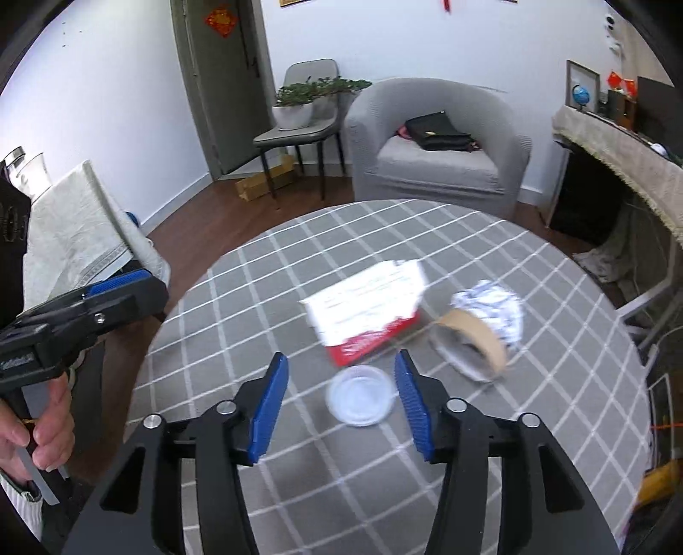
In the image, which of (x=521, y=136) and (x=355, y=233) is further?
(x=521, y=136)

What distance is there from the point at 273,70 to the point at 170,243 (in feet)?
4.260

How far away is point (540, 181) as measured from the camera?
3.744 feet

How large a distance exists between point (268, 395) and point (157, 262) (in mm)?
667

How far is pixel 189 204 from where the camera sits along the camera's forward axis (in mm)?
1794

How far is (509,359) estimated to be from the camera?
0.532 feet

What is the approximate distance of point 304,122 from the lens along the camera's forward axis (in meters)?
1.167

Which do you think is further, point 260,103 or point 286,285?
point 260,103

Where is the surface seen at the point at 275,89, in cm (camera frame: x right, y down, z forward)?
(-42.6, -129.2, 131.1)

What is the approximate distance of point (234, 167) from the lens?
2.202 metres

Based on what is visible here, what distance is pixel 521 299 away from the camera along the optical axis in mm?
198

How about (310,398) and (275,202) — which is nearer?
(310,398)

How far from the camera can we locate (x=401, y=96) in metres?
1.023

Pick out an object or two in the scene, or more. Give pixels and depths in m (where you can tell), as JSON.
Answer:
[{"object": "potted plant", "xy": [299, 124], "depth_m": 1.163}, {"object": "clear plastic lid", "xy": [360, 401]}, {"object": "crumpled foil wad", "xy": [495, 303], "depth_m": 0.160}, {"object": "grey armchair", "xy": [435, 158], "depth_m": 0.858}, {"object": "grey checked cloth", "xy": [256, 299], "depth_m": 0.233}]

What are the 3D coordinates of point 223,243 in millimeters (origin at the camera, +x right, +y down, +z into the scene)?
(-625, -238, 1275)

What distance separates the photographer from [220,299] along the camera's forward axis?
239 mm

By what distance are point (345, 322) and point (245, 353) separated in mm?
95

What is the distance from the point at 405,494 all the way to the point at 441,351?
103 mm
